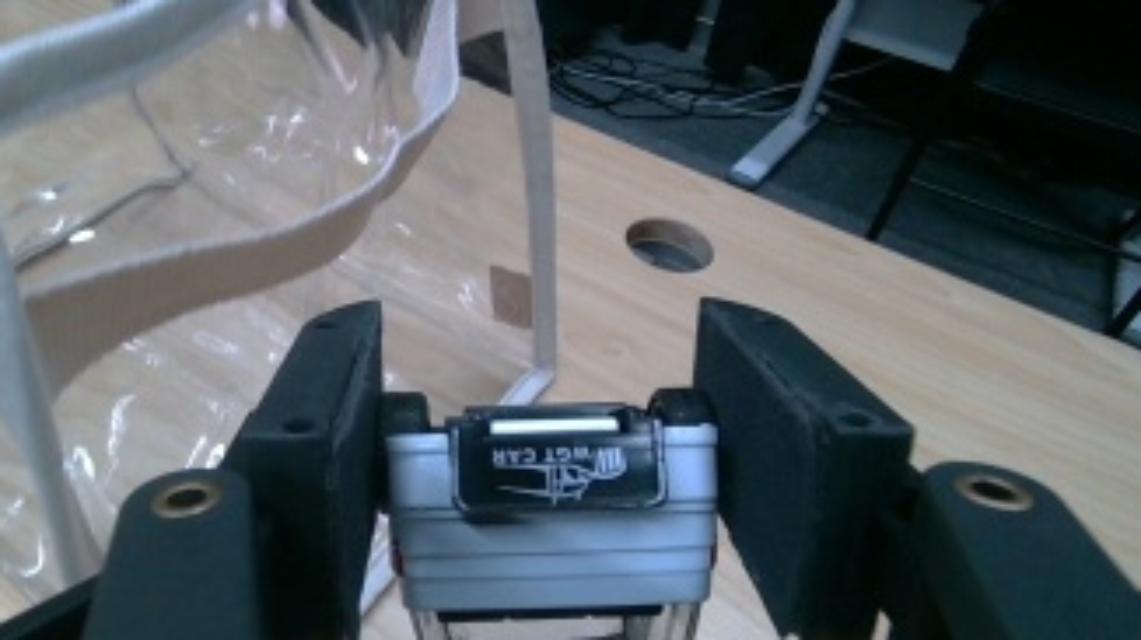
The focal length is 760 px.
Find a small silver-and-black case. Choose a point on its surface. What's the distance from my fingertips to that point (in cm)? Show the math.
Where the fingertips would meet: pixel (535, 348), depth ≈ 11.2 cm
Small silver-and-black case: pixel (547, 529), depth ≈ 8.8 cm
Ahead = object depth − fingertip depth = 8.8 − 11.2 = -2.4 cm
Right of the fingertips ≈ 0.0 cm
Down from the fingertips ≈ 1.9 cm
Straight-line distance = √(ahead² + right² + down²) = √((-2.4)² + 0.0² + 1.9²) = 3.1 cm
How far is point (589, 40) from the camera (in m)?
2.06
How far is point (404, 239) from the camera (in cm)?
40.6
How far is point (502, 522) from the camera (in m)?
0.09
